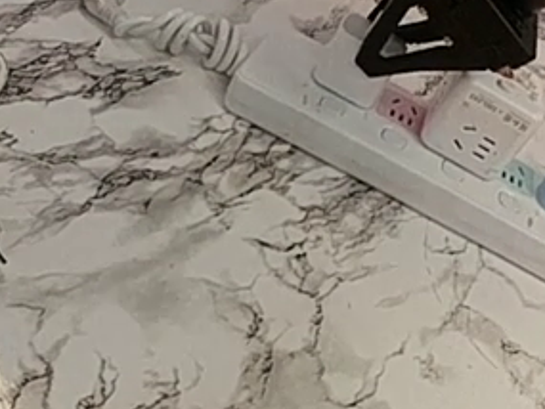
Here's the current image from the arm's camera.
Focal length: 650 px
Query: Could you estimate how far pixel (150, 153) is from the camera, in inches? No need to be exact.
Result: Estimated at 14 inches.
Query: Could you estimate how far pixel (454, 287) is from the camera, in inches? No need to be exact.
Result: Estimated at 14 inches.
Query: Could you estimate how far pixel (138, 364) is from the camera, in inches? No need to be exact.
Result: Estimated at 11 inches.
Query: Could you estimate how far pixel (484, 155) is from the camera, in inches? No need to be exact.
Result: Estimated at 15 inches.
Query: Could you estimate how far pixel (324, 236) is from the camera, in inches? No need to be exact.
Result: Estimated at 14 inches.
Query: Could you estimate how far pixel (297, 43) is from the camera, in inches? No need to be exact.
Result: Estimated at 16 inches.
